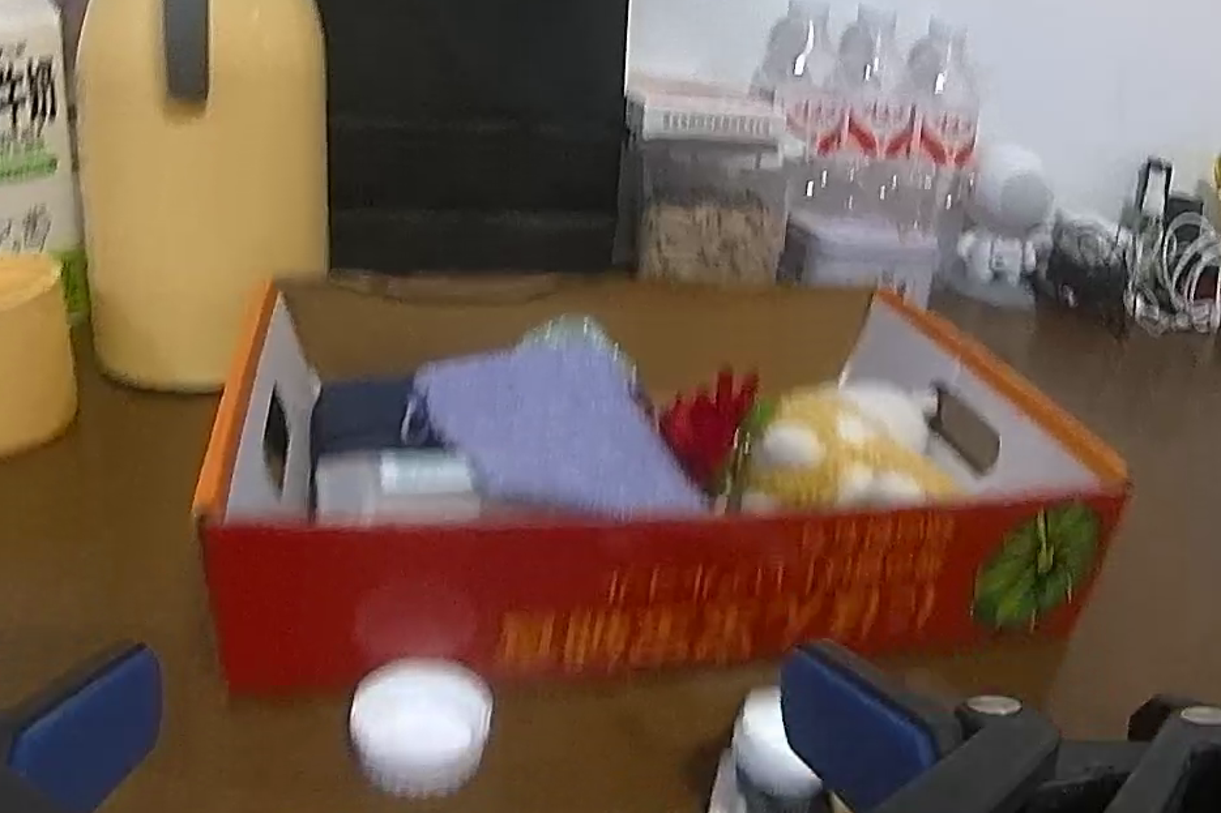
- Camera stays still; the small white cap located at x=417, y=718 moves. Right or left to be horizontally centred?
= right
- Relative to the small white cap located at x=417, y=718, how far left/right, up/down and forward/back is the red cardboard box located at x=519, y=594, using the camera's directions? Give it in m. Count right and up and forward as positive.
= (0.030, 0.035, 0.013)
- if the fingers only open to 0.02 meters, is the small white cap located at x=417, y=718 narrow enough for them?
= No.
